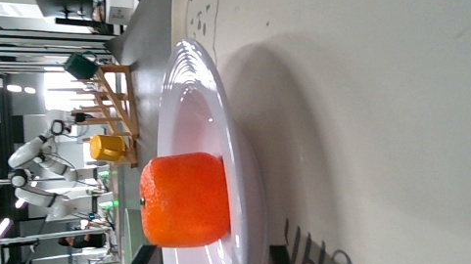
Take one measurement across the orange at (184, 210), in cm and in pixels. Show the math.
Physical size ≈ 5.8 cm
Opposite edges: (180, 155), (188, 246)
Size in pixels = √((188 − 180)² + (246 − 155)²) = 91 px
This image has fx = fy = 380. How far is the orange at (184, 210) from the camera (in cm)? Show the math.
Depth = focal length × physical size / size in pixels = 380 × 5.8 / 91 = 24.2 cm
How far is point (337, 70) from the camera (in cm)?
14.5
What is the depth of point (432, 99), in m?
0.104
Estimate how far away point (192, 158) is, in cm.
24.5
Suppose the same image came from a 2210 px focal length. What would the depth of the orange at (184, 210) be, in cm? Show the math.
Depth = focal length × physical size / size in pixels = 2210 × 5.8 / 91 = 140.9 cm
